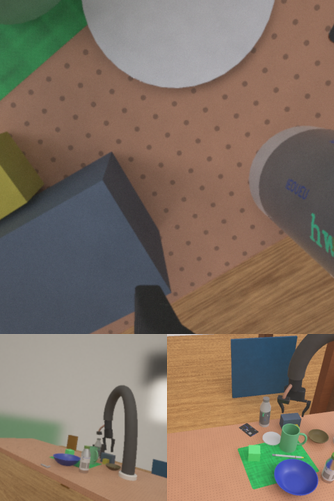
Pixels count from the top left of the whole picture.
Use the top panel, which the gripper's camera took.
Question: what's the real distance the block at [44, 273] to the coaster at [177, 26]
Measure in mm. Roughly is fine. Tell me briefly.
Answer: 120 millimetres or so.

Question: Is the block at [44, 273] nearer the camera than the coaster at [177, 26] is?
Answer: yes

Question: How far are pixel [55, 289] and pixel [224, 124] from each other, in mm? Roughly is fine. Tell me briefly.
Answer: That's roughly 110 millimetres.

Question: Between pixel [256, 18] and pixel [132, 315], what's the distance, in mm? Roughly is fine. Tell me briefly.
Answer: 163 millimetres or so.

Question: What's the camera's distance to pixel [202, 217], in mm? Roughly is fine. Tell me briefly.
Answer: I'd estimate 192 millimetres.

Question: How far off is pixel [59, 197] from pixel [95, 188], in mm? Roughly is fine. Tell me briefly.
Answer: Roughly 21 millimetres.

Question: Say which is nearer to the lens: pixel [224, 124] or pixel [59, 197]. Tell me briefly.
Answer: Pixel [59, 197] is in front.

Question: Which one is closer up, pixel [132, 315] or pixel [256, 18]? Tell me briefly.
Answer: The closer one is pixel [256, 18].

